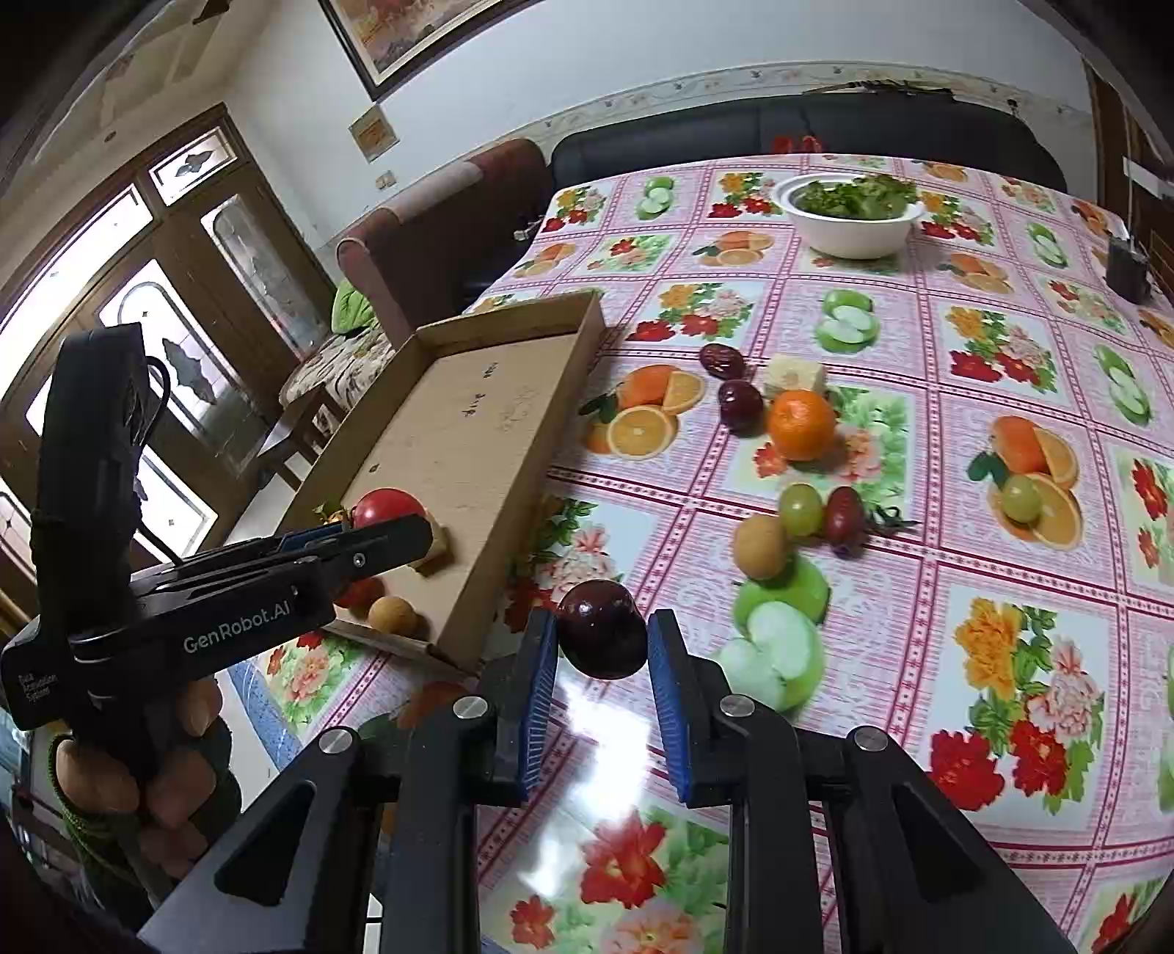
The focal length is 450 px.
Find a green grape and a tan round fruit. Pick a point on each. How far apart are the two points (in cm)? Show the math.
Green grape: at (800, 508), depth ≈ 18.3 cm
Tan round fruit: at (760, 538), depth ≈ 17.9 cm
Offset across the image ≈ 2.4 cm
Depth offset = 18.3 - 17.9 = 0.4 cm
Total distance = √(offset across the image² + depth offset²) = √(2.4² + 0.4²) = 2.4 cm
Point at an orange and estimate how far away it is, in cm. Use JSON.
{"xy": [800, 422], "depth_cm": 20.1}
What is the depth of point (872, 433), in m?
0.21
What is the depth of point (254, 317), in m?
2.18
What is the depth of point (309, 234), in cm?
232.4
